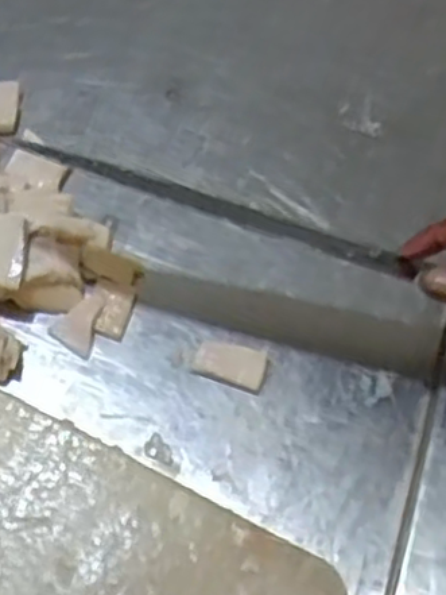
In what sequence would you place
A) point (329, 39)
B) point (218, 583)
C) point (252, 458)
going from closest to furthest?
point (218, 583), point (252, 458), point (329, 39)

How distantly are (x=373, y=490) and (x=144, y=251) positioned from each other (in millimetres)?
214

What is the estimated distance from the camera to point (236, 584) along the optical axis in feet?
1.58

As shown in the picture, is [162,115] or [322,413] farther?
[162,115]

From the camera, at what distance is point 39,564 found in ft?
1.58

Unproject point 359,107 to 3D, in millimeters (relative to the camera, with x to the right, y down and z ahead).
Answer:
(105, -147, 661)

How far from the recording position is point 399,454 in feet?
1.77

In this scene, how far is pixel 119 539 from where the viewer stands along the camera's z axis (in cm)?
48.9

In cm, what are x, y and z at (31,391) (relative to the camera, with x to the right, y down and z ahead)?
(-12.3, 6.0, 54.5)

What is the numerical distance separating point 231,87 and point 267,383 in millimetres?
244

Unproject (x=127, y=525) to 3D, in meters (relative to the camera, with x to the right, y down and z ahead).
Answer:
(-0.055, 0.128, 0.492)

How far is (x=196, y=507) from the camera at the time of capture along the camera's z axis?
0.50m

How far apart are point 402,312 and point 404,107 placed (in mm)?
179

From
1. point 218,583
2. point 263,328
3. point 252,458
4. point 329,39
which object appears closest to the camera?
point 218,583

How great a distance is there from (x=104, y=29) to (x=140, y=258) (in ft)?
0.70

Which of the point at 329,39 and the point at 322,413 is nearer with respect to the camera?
the point at 322,413

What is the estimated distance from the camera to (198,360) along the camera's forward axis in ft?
1.83

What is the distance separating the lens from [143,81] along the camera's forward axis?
0.66 m

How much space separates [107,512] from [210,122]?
307 millimetres

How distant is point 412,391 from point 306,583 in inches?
5.59

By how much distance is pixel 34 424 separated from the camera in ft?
1.69

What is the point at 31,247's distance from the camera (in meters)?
0.55

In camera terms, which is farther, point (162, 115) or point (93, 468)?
point (162, 115)
